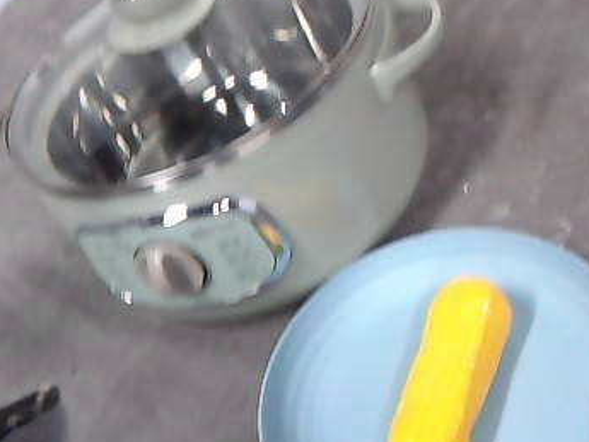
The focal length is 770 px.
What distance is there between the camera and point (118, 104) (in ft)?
1.819

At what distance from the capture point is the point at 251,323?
1.621 feet

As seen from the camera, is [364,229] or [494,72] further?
[494,72]

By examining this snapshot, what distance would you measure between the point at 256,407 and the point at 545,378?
165 millimetres

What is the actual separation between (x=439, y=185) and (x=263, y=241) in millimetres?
155

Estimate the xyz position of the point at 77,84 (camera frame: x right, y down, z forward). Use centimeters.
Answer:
(-14.6, -9.2, 53.8)

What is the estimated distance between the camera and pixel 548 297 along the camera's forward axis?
415 mm

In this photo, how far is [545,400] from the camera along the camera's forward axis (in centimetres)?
37.8

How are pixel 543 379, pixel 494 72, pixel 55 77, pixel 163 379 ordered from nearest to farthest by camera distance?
pixel 543 379 → pixel 163 379 → pixel 55 77 → pixel 494 72

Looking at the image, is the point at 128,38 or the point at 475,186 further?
the point at 475,186

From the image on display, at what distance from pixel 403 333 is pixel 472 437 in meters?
0.079

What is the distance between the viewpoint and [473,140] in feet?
1.740

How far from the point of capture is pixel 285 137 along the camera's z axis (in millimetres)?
399

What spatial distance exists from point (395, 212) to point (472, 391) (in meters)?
0.137

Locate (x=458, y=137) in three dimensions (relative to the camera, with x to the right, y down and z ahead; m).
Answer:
(0.115, -0.059, 0.539)

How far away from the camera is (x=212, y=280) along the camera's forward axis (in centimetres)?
43.5

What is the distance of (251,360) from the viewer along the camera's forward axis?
0.473 metres

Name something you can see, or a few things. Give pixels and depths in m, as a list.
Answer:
- corn (448, 398): 0.362 m
- plate (547, 331): 0.404 m
